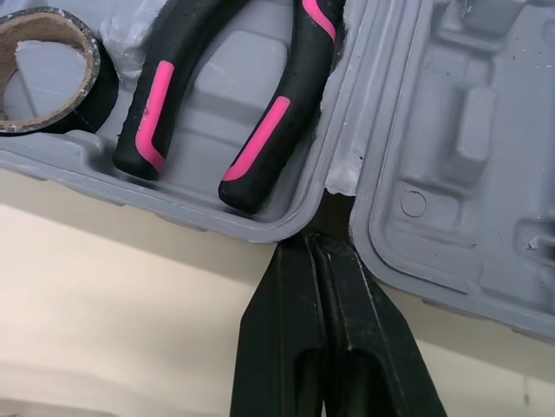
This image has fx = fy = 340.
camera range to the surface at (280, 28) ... 107 mm
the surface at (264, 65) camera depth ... 102 mm
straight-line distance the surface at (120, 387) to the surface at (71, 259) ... 38 mm
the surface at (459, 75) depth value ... 107 mm
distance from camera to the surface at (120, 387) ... 89 mm
